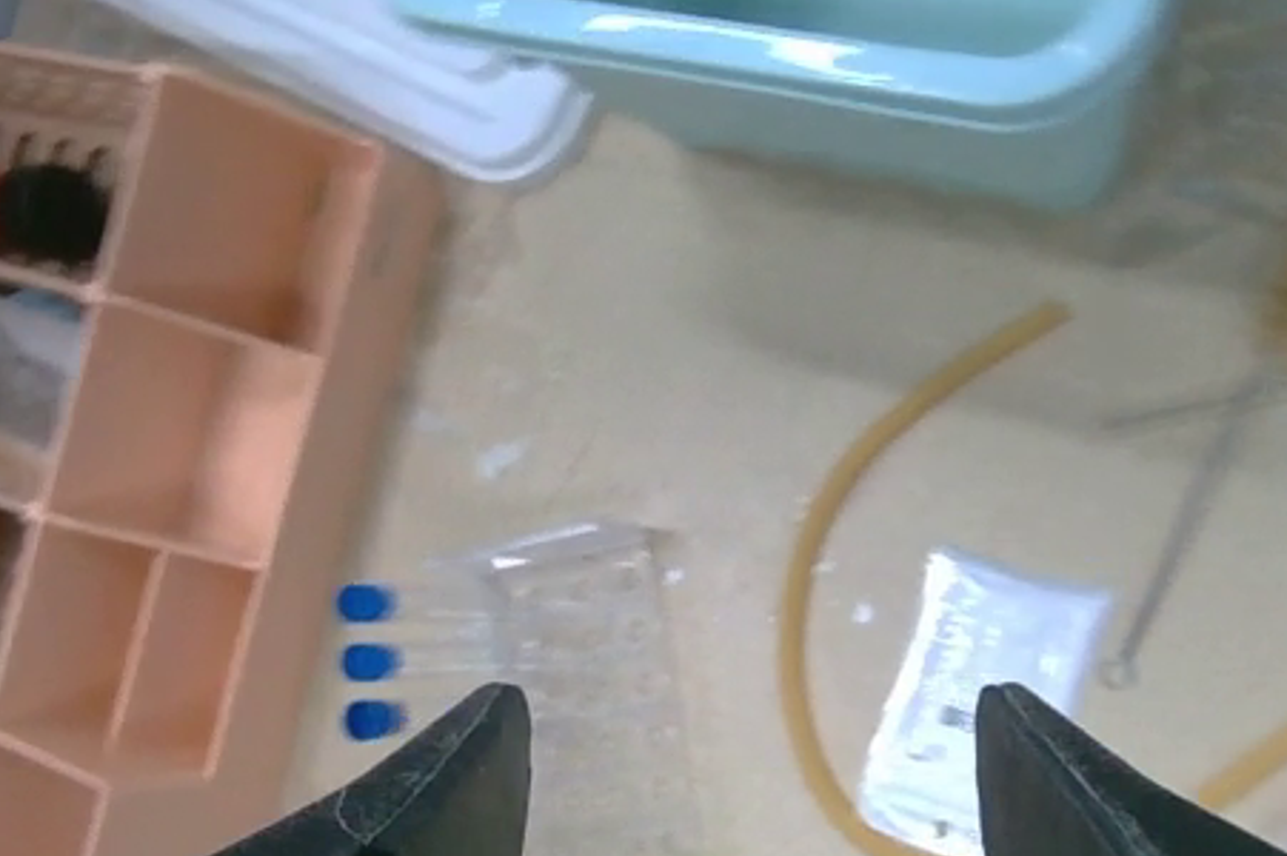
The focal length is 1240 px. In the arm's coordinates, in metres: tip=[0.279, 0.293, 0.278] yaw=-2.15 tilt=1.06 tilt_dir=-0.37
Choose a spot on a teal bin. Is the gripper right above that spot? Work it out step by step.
Teal bin: at (789, 61)
Where the gripper would land: (1047, 726)
Gap right in the picture ≈ -0.034 m
Gap up in the picture ≈ 0.150 m
Picture right, in the arm's axes = (cos(yaw), sin(yaw)) = (cos(-2.15), sin(-2.15)) = (-0.547, -0.837)
Picture up, in the arm's axes = (-sin(yaw), cos(yaw)) = (0.837, -0.547)
Move = gap right × picture right + gap up × picture up = -0.034 × (-0.547, -0.837) + 0.150 × (0.837, -0.547) = (0.144, -0.054) m
New position = tip + move = (0.279, 0.293) + (0.144, -0.054) = (0.423, 0.239) m
Length of the move = √(0.144² + (-0.054)²) = 0.154 m
Lined up (within 0.02 m)? 0.154 ≥ 0.02, so no
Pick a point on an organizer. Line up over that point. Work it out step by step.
Organizer: at (124, 677)
Where the gripper would land: (1047, 726)
Gap right in the picture ≈ -0.320 m
Gap up in the picture ≈ 0.019 m
Picture right, in the arm's axes = (cos(yaw), sin(yaw)) = (cos(-2.15), sin(-2.15)) = (-0.547, -0.837)
Picture up, in the arm's axes = (-sin(yaw), cos(yaw)) = (0.837, -0.547)
Move = gap right × picture right + gap up × picture up = -0.320 × (-0.547, -0.837) + 0.019 × (0.837, -0.547) = (0.191, 0.257) m
New position = tip + move = (0.279, 0.293) + (0.191, 0.257) = (0.470, 0.550) m
Length of the move = √(0.191² + 0.257²) = 0.320 m
Lined up before moving (within 0.02 m)? 0.320 ≥ 0.02, so no
